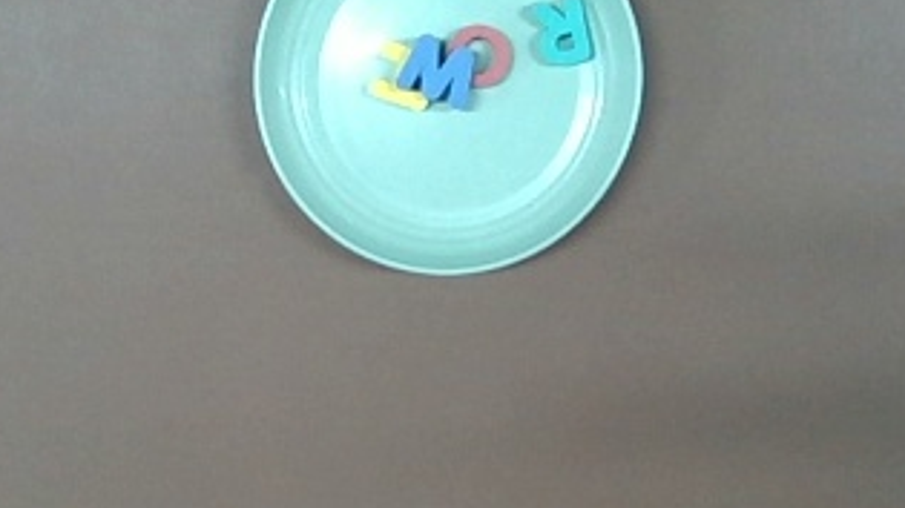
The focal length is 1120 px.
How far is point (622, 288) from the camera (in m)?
0.615
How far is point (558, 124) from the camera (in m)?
0.591
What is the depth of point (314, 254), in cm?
61.9
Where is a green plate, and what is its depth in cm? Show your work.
Position in the image: (446, 176)
Edges: (257, 77), (642, 77)
Size in pixels = 642 − 257 = 385 px
True size ≈ 19.9 cm
Depth = focal length × true size / size in pixels = 1120 × 19.9 / 385 = 57.9 cm
